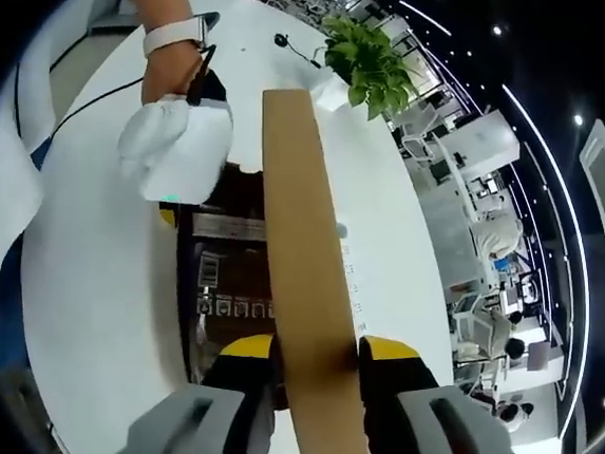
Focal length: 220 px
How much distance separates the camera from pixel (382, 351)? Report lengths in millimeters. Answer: 82 millimeters
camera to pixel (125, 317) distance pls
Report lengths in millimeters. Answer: 192 millimeters
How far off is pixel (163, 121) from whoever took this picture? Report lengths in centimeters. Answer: 10.4 centimeters
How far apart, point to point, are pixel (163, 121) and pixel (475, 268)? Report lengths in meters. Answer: 2.339 meters
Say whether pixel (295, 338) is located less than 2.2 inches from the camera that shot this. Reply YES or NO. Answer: NO
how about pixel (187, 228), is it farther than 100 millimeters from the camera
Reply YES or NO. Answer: YES
